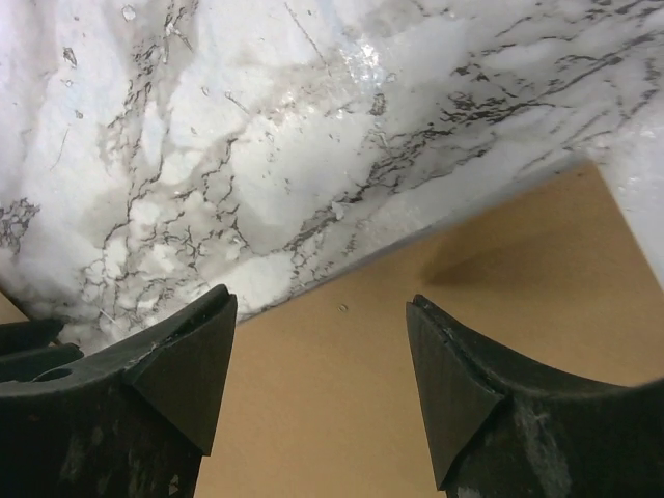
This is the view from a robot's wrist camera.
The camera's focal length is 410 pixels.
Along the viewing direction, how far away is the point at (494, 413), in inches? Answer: 2.8 in.
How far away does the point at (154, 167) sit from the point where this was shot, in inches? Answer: 7.3 in.
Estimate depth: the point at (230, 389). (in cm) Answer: 25.2 cm.
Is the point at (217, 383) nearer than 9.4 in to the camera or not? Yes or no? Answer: Yes.
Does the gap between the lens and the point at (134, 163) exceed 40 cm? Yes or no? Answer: No.
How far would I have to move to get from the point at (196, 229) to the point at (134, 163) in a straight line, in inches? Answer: 1.6 in.
